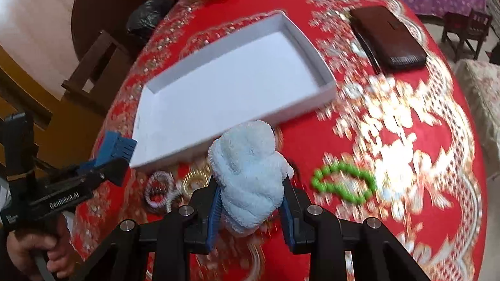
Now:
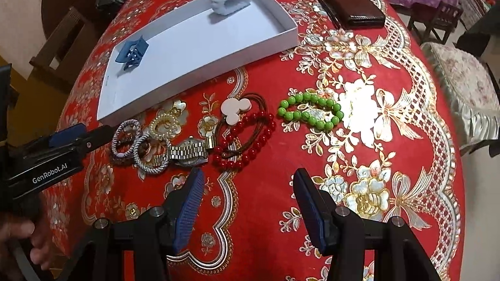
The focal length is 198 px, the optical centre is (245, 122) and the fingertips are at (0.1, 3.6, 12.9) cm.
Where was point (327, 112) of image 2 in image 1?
[361, 183]
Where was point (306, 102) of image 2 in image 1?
[340, 171]
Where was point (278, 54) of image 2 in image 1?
[315, 110]
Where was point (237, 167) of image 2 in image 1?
[267, 236]
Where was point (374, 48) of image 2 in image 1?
[416, 99]
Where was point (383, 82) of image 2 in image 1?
[423, 143]
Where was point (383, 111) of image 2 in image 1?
[418, 179]
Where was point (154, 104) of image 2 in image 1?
[187, 157]
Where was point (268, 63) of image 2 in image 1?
[304, 122]
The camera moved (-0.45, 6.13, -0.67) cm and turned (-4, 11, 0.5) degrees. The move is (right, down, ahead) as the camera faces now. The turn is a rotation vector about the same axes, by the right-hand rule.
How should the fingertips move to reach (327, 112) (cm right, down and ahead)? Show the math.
In image 1: (361, 183)
Lens distortion: too large to triangulate
Depth by eye ≈ 20.8 cm
Right of the camera ≈ 9.1 cm
Down from the camera ≈ -1.1 cm
Offset = (right, down, depth) - fingertips = (9.1, -1.1, 20.8) - (0.1, 3.6, 12.9) = (9.0, -4.7, 7.9) cm
Would closing now pinch that exact spot? no
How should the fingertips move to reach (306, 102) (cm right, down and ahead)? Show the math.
In image 1: (340, 171)
Lens distortion: too large to triangulate
Depth by eye ≈ 22.0 cm
Right of the camera ≈ 7.0 cm
Down from the camera ≈ -2.3 cm
Offset = (right, down, depth) - fingertips = (7.0, -2.3, 22.0) - (0.1, 3.6, 12.9) = (6.9, -5.9, 9.1) cm
Would closing now pinch that exact spot? no
